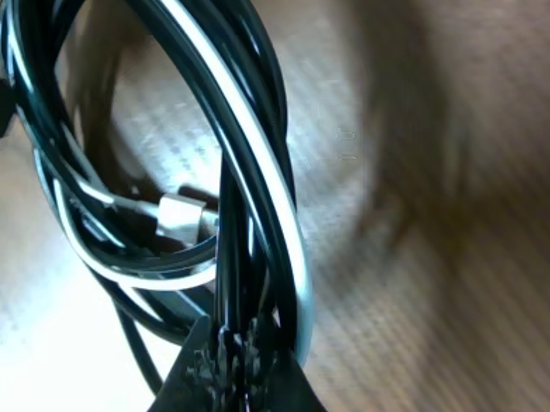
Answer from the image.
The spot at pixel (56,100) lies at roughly 12.3 centimetres from the camera.
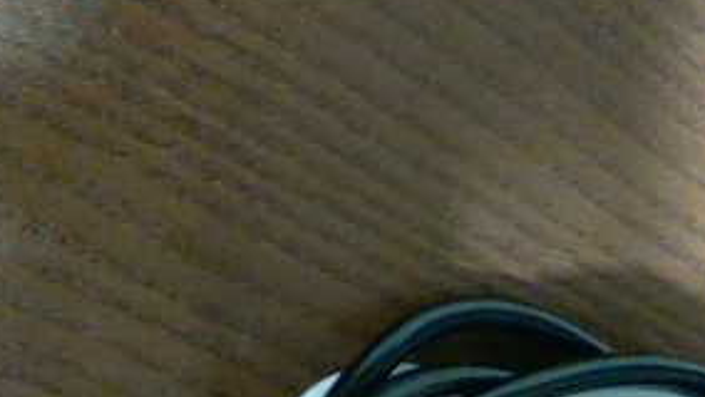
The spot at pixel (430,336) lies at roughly 10.3 centimetres from the camera.
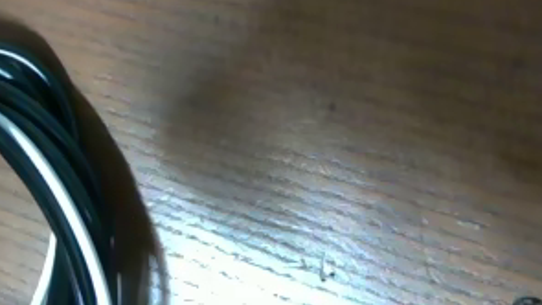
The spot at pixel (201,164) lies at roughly 14.5 centimetres from the camera.
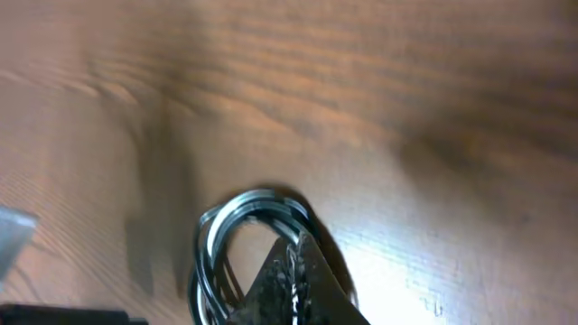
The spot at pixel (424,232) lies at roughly 15.0 centimetres from the camera.
